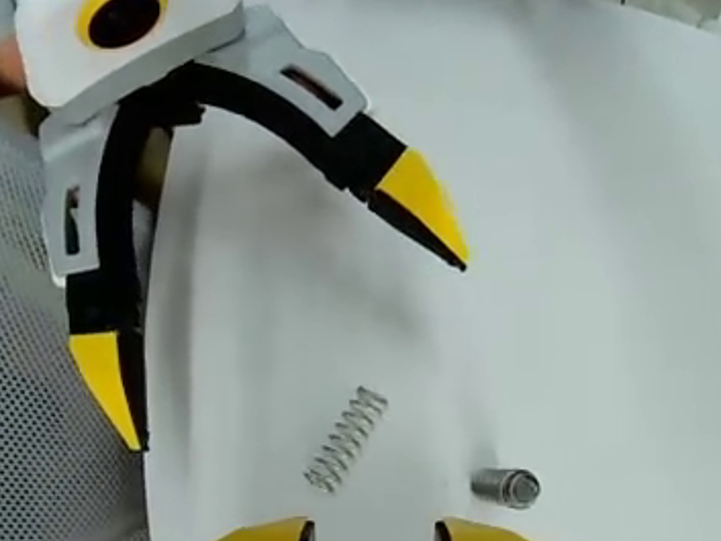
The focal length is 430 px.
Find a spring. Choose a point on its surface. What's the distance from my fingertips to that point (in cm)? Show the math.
Where the fingertips would meet: pixel (373, 534), depth: about 12.5 cm
Spring: pixel (354, 425), depth: about 20.6 cm
Ahead = object depth - fingertip depth = 20.6 - 12.5 = 8.1 cm
Right of the fingertips: about -0.7 cm
Down from the fingertips: about -1.9 cm
Distance = sqrt(ahead^2 + right^2 + down^2) = sqrt(8.1^2 + (-0.7)^2 + (-1.9)^2) = 8.3 cm
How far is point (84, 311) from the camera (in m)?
0.13
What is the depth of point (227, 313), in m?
0.23
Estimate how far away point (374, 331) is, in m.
0.22
